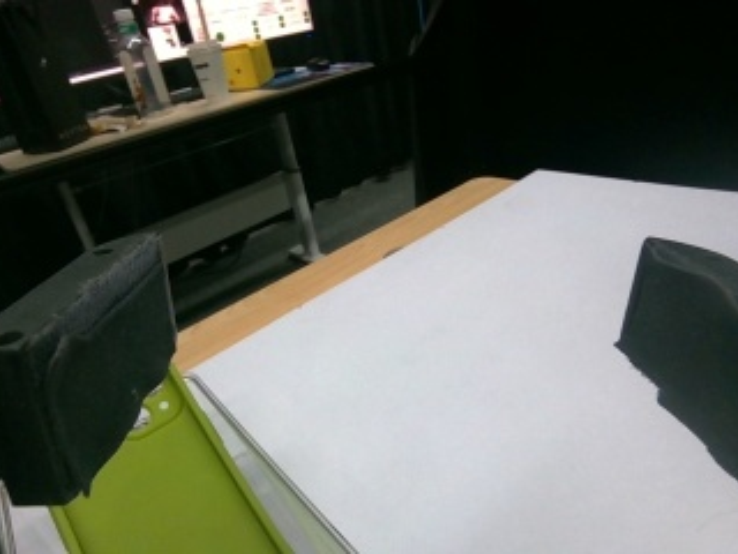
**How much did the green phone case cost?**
Can't tell from the photo.

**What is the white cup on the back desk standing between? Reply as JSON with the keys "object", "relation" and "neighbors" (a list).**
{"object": "white cup", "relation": "between", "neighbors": ["clear bottle", "yellow box"]}

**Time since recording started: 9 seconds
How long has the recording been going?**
9 seconds

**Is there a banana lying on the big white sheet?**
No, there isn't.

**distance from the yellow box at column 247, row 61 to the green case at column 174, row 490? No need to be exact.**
136 cm

